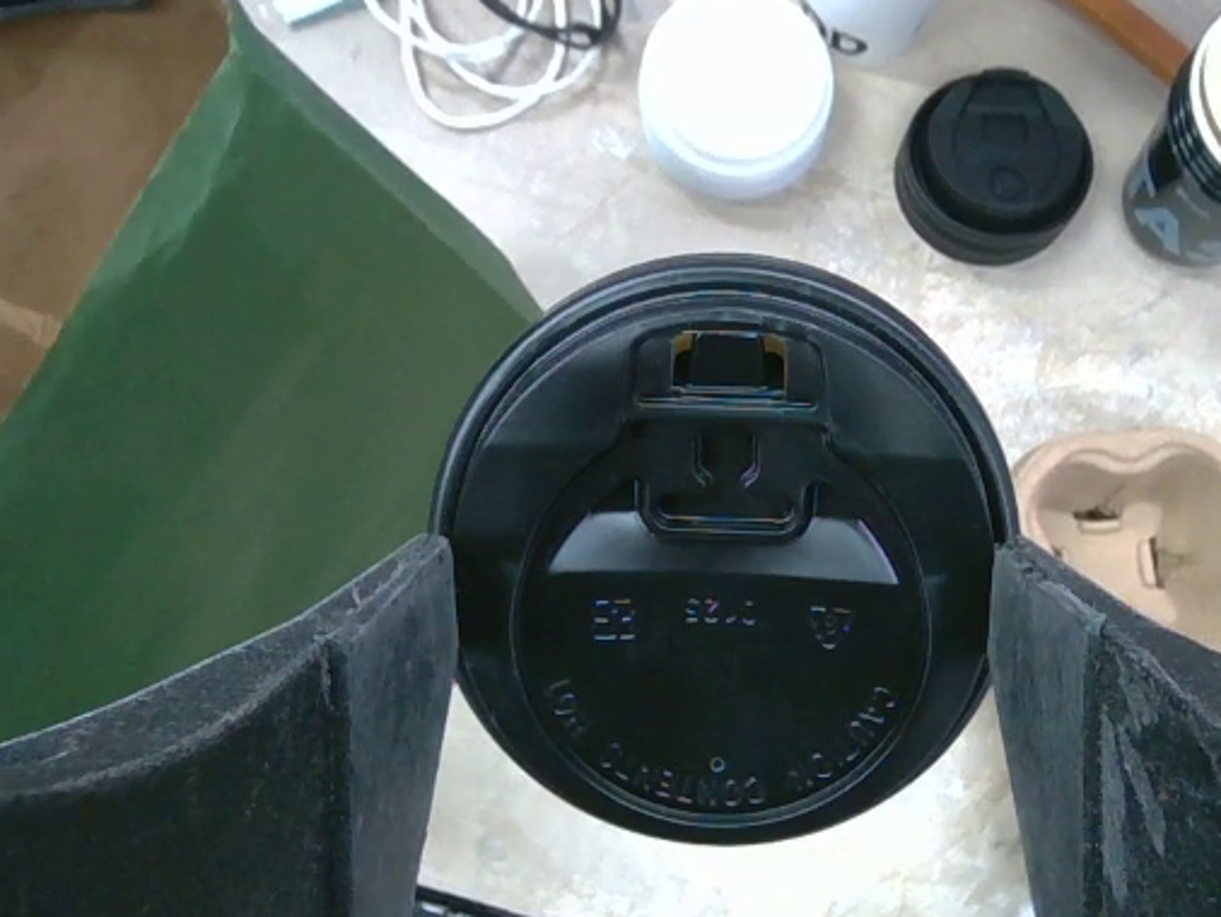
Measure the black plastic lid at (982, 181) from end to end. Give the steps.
Real span ~ 8.9 cm
Opposite edges: (939, 247), (1048, 84)
Span in the image = sqrt((1048 - 939)**2 + (247 - 84)**2) = 196 px
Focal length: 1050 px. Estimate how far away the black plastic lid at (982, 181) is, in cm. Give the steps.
Distance from the camera = focal length * real span / span in the image = 1050 * 8.9 / 196 = 47.7 cm
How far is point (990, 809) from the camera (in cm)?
46.7
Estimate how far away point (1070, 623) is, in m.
0.111
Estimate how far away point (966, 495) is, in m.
0.142
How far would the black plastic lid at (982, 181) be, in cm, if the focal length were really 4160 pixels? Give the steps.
Distance from the camera = focal length * real span / span in the image = 4160 * 8.9 / 196 = 188.9 cm
